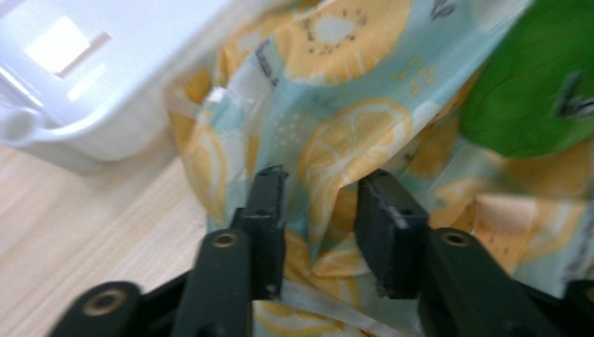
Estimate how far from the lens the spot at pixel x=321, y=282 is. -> 9 cm
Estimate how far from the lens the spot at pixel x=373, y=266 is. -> 8 cm
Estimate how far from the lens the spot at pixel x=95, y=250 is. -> 13 cm
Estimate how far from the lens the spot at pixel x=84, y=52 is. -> 17 cm
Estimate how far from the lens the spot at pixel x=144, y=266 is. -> 13 cm
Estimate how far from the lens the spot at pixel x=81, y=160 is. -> 14 cm
